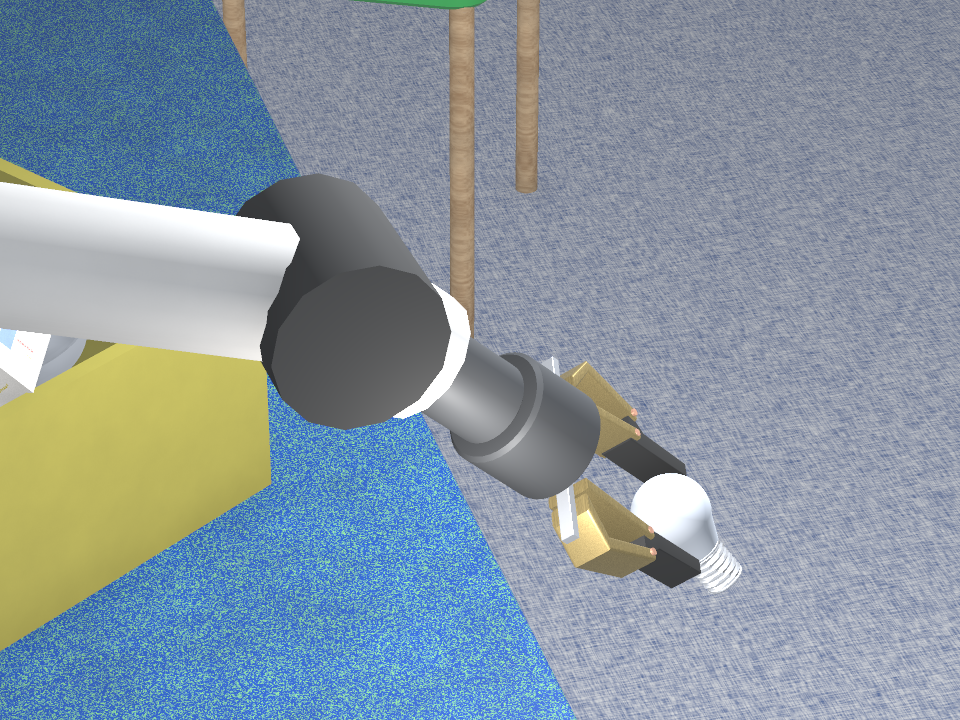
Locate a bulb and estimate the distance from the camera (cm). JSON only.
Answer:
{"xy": [687, 526], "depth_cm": 175.9}

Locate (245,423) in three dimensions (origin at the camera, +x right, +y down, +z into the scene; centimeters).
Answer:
(-16.3, 4.4, 207.1)

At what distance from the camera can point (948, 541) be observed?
316.0 centimetres

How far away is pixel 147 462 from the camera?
6.570 feet

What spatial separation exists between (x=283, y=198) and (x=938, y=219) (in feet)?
7.46

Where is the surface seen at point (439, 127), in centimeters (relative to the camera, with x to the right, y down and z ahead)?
(-5.4, -30.9, 396.6)

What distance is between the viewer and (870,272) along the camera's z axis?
364.2cm

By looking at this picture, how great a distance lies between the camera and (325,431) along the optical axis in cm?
217.6

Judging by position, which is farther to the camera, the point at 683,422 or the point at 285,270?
the point at 683,422

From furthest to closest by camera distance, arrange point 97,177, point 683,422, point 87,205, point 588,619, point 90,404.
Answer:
1. point 683,422
2. point 588,619
3. point 97,177
4. point 90,404
5. point 87,205

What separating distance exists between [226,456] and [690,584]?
3.649ft

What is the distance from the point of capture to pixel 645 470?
1785mm

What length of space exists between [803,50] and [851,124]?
22.8cm

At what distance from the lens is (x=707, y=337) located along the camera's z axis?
3512 millimetres

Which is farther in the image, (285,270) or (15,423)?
(15,423)

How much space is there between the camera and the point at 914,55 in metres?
4.15

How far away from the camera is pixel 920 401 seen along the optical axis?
339.4 cm

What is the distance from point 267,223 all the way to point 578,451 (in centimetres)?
23.6
